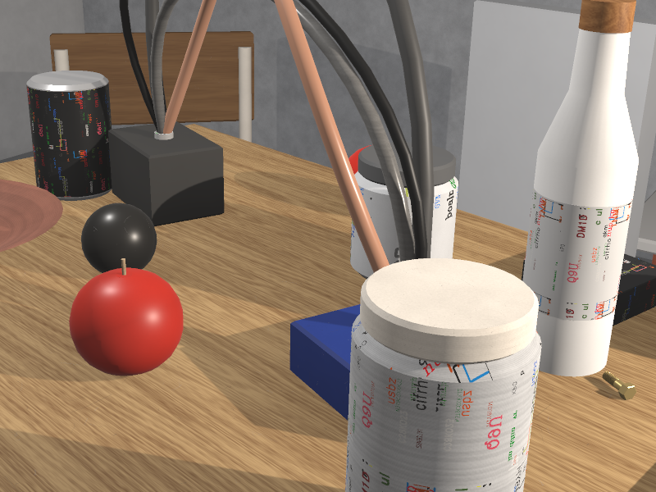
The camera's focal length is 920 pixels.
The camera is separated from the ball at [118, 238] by 679 mm.
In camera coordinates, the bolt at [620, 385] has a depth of 566 mm.
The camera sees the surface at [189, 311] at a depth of 661 mm.
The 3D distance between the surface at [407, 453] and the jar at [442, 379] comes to 38 mm.
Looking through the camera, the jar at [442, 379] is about 349 mm away.
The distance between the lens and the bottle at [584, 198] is 543 mm.
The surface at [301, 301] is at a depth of 680 mm.
